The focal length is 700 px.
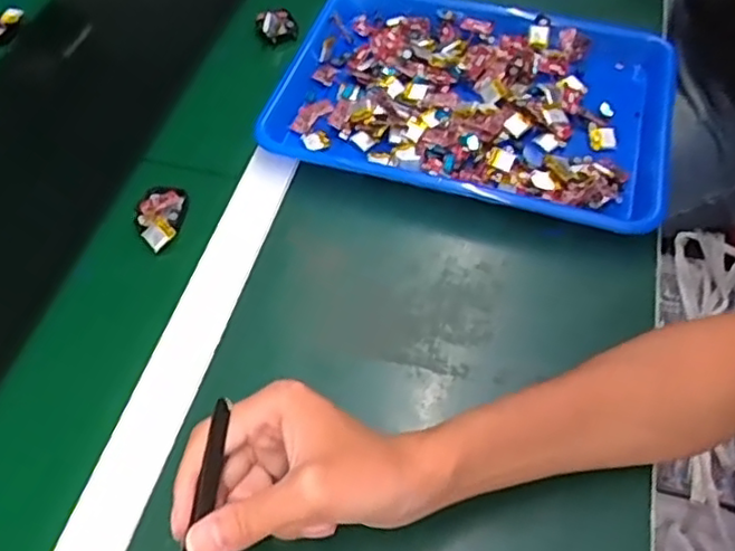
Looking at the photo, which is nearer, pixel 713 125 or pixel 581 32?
pixel 581 32

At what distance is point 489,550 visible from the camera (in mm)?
410

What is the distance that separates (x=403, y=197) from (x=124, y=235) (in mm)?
225

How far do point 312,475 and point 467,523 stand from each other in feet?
0.418

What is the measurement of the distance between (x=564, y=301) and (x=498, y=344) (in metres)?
0.066

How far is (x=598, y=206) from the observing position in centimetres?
54.6

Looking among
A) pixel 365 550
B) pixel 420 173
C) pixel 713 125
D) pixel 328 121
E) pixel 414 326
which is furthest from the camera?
pixel 713 125

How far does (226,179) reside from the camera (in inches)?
23.01

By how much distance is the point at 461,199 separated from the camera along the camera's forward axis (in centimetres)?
54.9

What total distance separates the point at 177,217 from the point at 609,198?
0.341 metres

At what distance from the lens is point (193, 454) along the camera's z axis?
35.6cm

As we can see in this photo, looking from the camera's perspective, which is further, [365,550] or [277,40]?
[277,40]

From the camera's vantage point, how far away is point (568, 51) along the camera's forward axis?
0.658 metres

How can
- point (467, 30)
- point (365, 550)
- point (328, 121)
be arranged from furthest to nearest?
point (467, 30)
point (328, 121)
point (365, 550)

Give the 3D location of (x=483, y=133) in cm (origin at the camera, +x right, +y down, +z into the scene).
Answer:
(9.7, -11.9, 58.8)

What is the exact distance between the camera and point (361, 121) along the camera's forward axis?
0.601 m

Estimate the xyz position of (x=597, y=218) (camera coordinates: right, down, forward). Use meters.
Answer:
(0.170, -0.042, 0.525)

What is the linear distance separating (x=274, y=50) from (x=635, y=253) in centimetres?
40.3

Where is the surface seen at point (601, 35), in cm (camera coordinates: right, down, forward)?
(22.0, -22.6, 66.3)

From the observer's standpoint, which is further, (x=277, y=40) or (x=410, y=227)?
(x=277, y=40)

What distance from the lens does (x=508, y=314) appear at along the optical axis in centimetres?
50.9

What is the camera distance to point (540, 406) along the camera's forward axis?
0.397m

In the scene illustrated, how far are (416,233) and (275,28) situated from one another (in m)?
0.287
